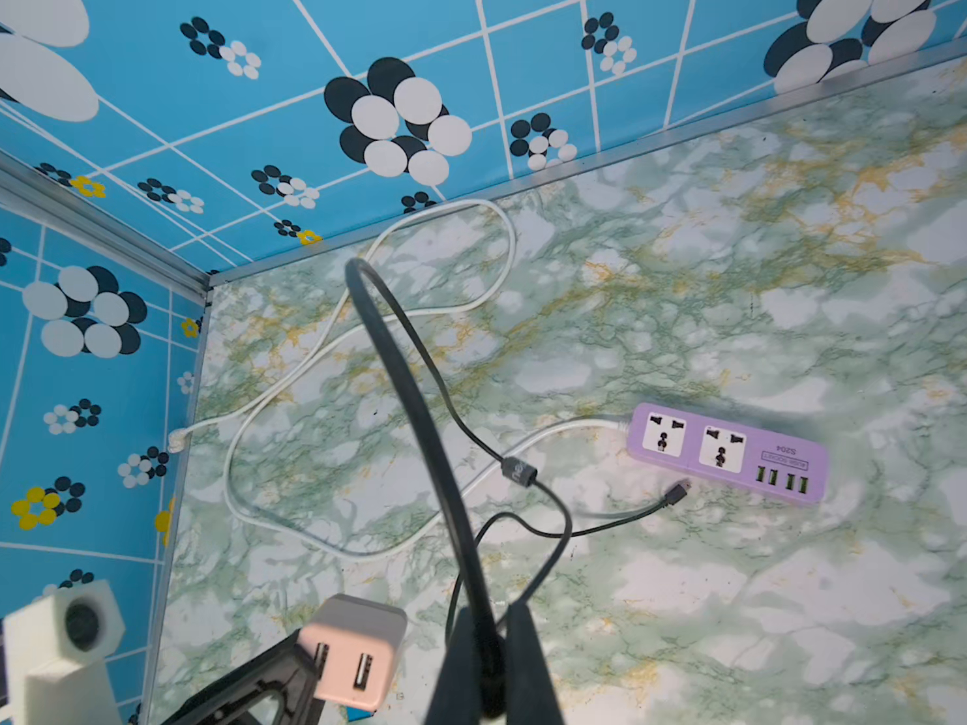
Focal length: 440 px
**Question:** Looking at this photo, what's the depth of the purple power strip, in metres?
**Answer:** 0.376m

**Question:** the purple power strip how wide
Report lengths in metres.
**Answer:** 0.049m

